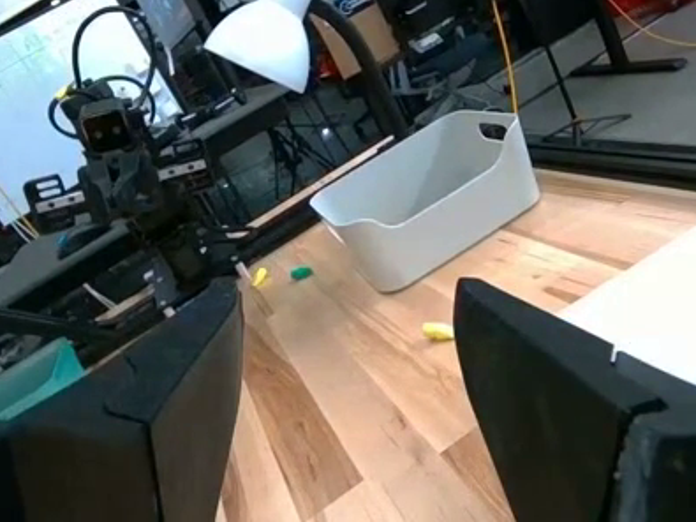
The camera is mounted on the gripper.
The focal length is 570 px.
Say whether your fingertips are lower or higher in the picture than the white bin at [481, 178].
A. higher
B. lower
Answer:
B
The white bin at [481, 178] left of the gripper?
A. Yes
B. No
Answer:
B
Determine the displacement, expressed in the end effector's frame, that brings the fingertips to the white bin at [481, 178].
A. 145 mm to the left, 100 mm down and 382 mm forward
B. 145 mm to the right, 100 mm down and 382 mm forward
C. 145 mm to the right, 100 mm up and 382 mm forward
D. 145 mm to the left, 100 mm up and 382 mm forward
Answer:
B
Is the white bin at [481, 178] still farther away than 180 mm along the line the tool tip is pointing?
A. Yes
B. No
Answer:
A
